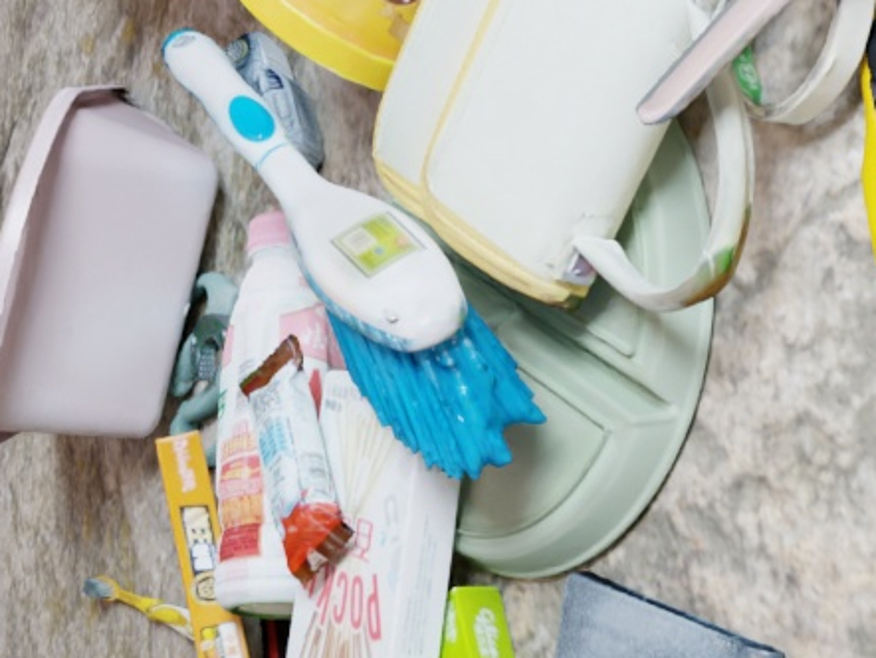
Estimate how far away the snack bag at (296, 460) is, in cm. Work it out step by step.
Edge pixels: (275, 346), (325, 563)
Real span across the view: about 9.9 cm
Span in pixels = sqrt((325 - 275)^2 + (563 - 346)^2) = 223 px
Focal length: about 1820 px
Depth = focal length * real span / span in pixels = 1820 * 9.9 / 223 = 80.8 cm
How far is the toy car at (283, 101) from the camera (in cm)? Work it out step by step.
Edge pixels: (240, 35), (324, 162)
Real span across the view: about 8.1 cm
Span in pixels = sqrt((324 - 240)^2 + (162 - 35)^2) = 152 px
Depth = focal length * real span / span in pixels = 1820 * 8.1 / 152 = 97.0 cm
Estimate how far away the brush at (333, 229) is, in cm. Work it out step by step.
Edge pixels: (191, 30), (475, 478)
Real span across the view: about 23.3 cm
Span in pixels = sqrt((475 - 191)^2 + (478 - 30)^2) = 530 px
Depth = focal length * real span / span in pixels = 1820 * 23.3 / 530 = 80.0 cm
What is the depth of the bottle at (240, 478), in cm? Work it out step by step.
Edge pixels: (286, 224), (220, 605)
Real span across the view: about 19.0 cm
Span in pixels = sqrt((286 - 220)^2 + (605 - 224)^2) = 387 px
Depth = focal length * real span / span in pixels = 1820 * 19.0 / 387 = 89.4 cm
